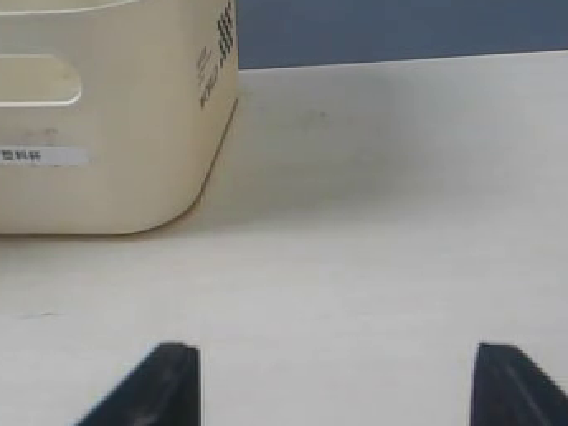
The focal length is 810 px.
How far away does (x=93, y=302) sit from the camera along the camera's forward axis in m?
0.441

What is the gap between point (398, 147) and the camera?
1.799ft

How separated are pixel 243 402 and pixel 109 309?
102 millimetres

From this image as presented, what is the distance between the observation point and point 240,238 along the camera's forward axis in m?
0.477

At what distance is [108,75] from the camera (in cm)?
42.0

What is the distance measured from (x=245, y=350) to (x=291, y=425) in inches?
2.11

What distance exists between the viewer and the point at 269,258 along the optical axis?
458 mm

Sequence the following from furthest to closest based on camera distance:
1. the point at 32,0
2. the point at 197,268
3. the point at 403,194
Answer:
the point at 32,0 → the point at 403,194 → the point at 197,268

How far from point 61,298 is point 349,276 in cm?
15.3

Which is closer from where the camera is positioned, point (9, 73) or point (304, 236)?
point (9, 73)

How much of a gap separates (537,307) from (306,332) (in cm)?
11.6

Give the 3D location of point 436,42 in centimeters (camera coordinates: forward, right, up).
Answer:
(96.5, 18.4, 20.6)

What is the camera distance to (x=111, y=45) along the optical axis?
1.347ft

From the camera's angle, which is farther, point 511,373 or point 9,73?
point 9,73

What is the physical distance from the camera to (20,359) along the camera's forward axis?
0.409m

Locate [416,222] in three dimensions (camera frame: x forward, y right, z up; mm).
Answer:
(474, 78, -5)

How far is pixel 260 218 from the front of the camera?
0.491 metres

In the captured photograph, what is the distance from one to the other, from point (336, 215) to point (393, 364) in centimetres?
12.9

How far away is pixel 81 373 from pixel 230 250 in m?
0.111

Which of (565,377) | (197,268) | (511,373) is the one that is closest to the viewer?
(511,373)

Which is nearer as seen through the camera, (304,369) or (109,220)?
(304,369)

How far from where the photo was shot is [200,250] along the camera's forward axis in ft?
1.547

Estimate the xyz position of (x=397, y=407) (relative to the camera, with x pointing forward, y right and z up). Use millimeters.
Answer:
(358, 50, -85)
